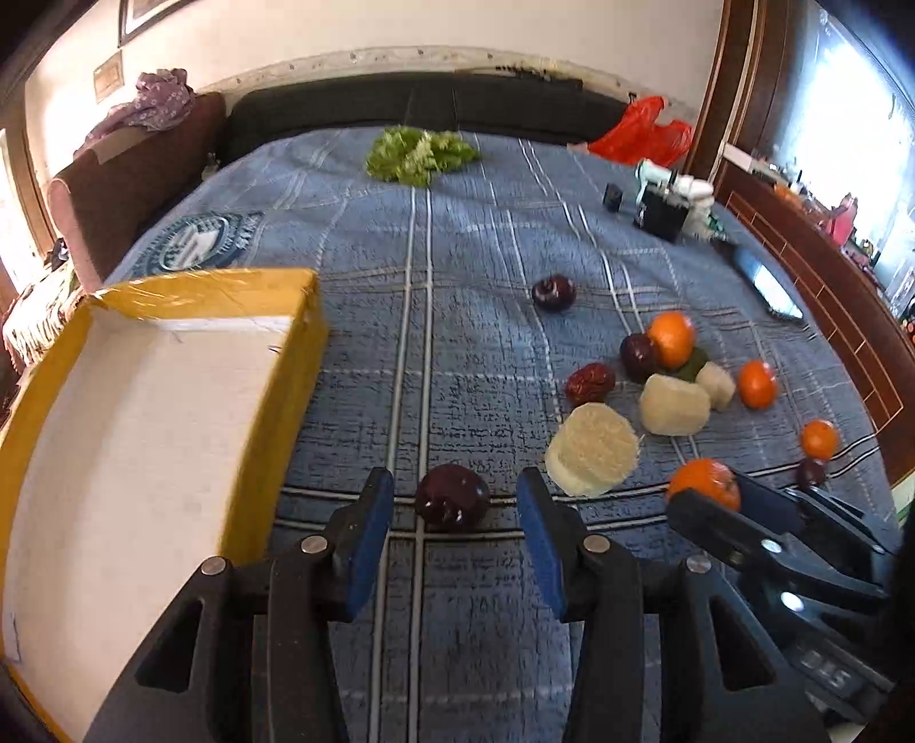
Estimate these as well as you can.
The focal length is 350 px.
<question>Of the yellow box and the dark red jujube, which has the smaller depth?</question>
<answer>dark red jujube</answer>
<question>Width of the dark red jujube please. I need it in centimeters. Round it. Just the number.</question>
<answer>3</answer>
